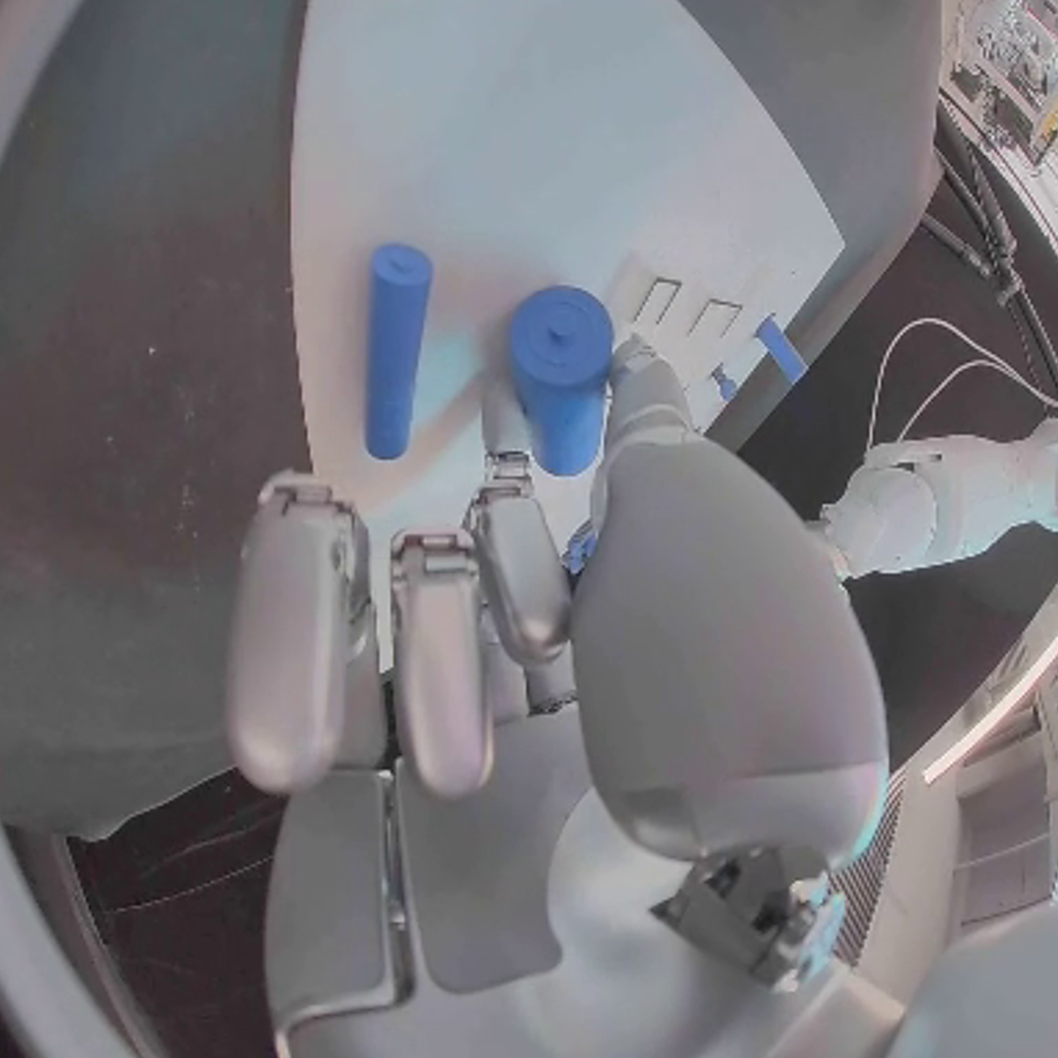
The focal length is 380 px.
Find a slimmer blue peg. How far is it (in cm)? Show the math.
Location: (400, 350)
Endpoints: (392, 459), (401, 246)
Span in pixels = sqrt((401 - 392)^2 + (459 - 246)^2) = 213 px
Physical span: about 4.9 cm
Depth = focal length * physical span / span in pixels = 380 * 4.9 / 213 = 8.7 cm
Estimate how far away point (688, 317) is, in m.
0.157
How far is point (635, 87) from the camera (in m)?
0.078
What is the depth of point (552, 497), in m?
0.244
